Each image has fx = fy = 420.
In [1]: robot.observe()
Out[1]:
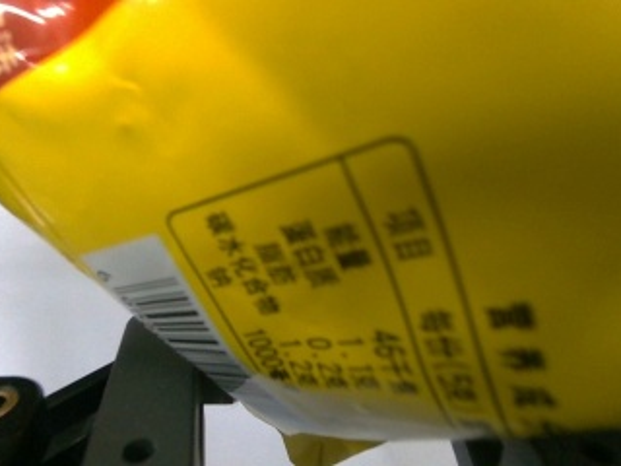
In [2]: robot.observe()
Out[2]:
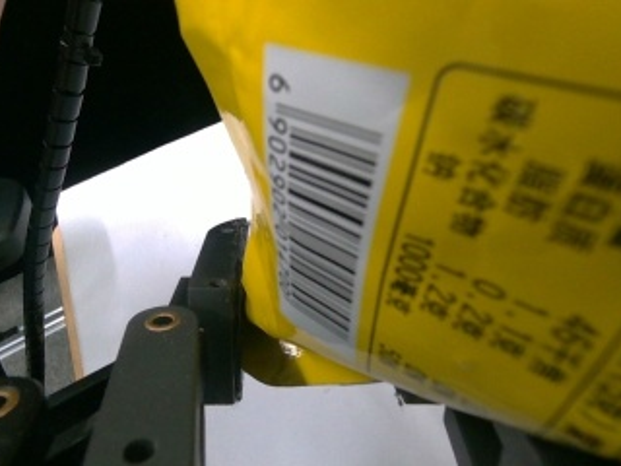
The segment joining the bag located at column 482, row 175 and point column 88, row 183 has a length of 37.9 centimeters.
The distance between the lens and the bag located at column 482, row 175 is 4.4 centimeters.
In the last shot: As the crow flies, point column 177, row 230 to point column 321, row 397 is 15.9 centimeters.
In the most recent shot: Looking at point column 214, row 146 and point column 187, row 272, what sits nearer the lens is point column 187, row 272.
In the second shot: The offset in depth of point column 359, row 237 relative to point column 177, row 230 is -23.6 centimeters.
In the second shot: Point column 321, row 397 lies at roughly 19.2 centimeters from the camera.
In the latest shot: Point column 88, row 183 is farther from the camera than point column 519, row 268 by 30.9 centimeters.
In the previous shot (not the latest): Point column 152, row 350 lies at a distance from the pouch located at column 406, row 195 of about 5.7 centimeters.
